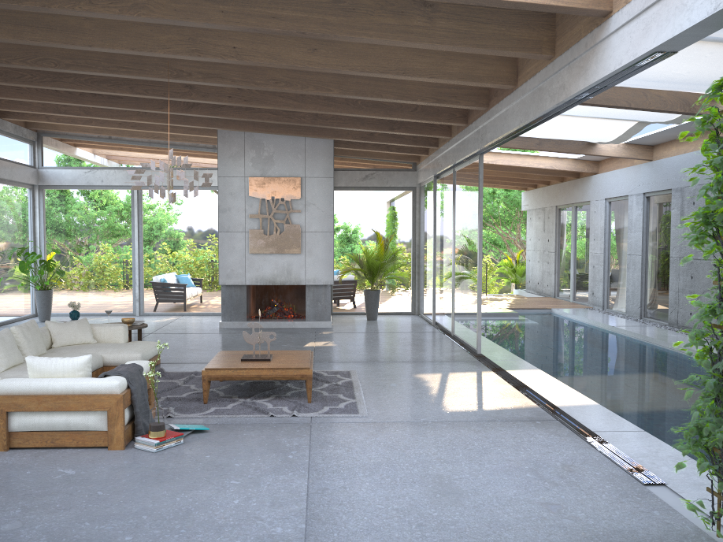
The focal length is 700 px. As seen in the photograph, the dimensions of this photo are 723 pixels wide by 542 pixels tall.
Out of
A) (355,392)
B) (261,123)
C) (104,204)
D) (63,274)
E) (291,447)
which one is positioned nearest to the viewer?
(291,447)

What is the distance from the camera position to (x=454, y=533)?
3.72 metres

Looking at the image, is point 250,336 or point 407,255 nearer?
point 250,336

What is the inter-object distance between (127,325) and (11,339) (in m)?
1.95

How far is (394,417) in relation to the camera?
20.2ft

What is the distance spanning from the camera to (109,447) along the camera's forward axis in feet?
16.9

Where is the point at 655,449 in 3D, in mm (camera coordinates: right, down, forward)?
(2212, 1342, 5270)

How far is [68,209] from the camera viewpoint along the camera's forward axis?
14.2 metres

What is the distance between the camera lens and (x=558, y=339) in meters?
11.5

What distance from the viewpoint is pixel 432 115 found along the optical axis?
950 cm

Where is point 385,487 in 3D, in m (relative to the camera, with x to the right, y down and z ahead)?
(0.15, 1.37, 4.42)

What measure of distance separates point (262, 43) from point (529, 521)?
520 cm

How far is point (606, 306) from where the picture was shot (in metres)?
15.6

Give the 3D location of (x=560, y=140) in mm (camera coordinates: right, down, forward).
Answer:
(3794, -2486, 13427)

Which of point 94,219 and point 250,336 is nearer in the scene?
point 250,336

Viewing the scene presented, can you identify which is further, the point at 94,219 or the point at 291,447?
the point at 94,219

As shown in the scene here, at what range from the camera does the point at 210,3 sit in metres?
5.83

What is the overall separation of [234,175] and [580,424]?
8141mm

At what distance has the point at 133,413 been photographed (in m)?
5.49

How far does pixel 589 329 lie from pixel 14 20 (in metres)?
10.3

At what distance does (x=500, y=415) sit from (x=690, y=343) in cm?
281

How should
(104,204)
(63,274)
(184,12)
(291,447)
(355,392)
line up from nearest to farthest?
(291,447) < (184,12) < (355,392) < (63,274) < (104,204)

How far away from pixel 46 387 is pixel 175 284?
9.44m
